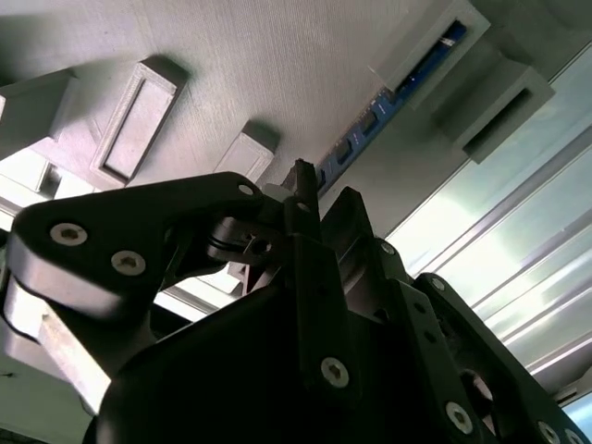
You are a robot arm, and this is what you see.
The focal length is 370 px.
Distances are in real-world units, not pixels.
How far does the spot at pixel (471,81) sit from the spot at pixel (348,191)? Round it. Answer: It's about 3 inches.
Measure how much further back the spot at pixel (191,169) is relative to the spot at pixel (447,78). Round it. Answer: Roughly 1 inch farther from the camera.
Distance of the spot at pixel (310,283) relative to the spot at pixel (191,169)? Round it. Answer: Straight line: 4 inches.
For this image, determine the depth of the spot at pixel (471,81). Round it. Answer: That's 6 inches.
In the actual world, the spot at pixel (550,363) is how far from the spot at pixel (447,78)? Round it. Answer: That's roughly 8 inches.
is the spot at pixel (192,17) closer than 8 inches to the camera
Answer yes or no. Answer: Yes.
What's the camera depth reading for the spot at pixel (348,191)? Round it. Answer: Roughly 6 inches.
